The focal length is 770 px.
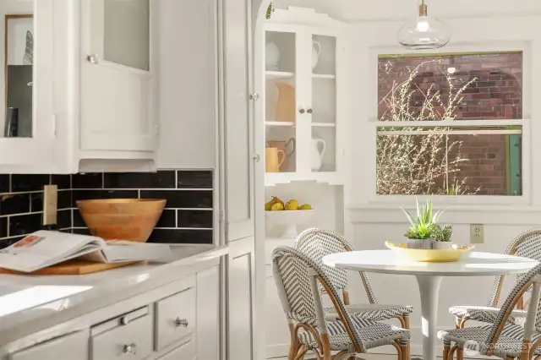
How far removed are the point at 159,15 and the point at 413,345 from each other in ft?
9.84

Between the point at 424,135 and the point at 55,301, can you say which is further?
the point at 424,135

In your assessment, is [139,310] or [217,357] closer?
[139,310]

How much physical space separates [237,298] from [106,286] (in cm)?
129

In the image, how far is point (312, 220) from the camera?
521 cm

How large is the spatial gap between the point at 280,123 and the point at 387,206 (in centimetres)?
91

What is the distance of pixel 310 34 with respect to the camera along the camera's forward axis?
494 centimetres

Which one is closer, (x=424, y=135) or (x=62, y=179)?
(x=62, y=179)

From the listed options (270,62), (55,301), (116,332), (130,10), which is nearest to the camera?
(55,301)

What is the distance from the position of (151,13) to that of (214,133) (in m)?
0.53

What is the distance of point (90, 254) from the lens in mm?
2367

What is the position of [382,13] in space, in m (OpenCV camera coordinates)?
(0.74, -1.10, 5.09)

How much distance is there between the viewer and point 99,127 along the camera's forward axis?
8.48ft

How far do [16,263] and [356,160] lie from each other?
3229 mm

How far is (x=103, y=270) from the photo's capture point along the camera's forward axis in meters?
2.33

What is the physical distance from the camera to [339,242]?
4.39m

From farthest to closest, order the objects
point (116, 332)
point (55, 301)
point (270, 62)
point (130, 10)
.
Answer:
point (270, 62) → point (130, 10) → point (116, 332) → point (55, 301)

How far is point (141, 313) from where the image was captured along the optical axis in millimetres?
2270

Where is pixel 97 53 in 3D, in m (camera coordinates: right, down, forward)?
(-0.57, -0.42, 2.54)

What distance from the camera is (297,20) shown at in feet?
16.0

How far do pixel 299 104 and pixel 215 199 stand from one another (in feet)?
6.50

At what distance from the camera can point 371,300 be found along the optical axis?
432 centimetres

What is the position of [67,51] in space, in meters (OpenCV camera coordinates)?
(-0.62, -0.39, 2.36)
